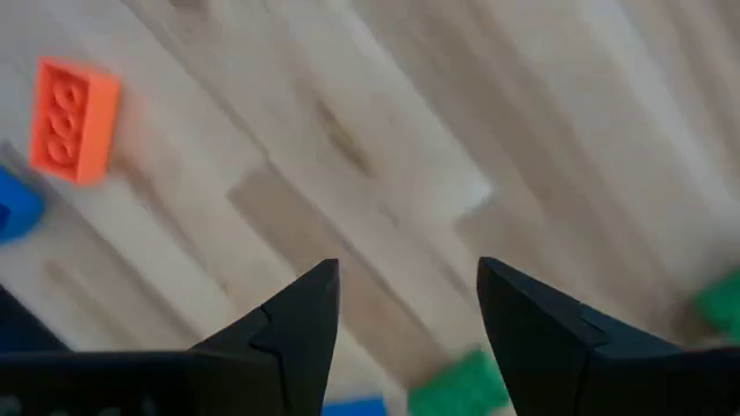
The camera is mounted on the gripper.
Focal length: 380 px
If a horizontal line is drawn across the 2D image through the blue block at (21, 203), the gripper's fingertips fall below it.
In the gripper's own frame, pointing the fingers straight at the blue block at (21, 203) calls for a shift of 234 mm left and 23 mm down.
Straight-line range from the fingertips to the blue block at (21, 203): 265 mm.
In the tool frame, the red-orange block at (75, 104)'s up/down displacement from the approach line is 38 mm up.
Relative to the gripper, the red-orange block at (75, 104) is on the left.
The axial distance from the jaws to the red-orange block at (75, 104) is 116 mm.
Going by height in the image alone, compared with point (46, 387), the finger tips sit higher.
